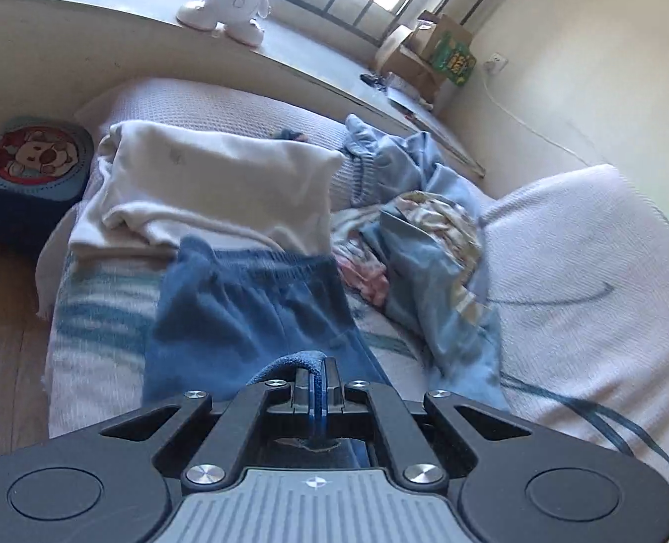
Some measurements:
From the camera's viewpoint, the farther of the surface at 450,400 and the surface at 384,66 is the surface at 384,66.
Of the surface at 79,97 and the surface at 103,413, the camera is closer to the surface at 103,413.
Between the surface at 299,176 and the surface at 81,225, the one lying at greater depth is the surface at 299,176.
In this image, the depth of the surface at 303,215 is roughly 48.1 cm.
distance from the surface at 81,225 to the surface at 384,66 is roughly 111.0 cm
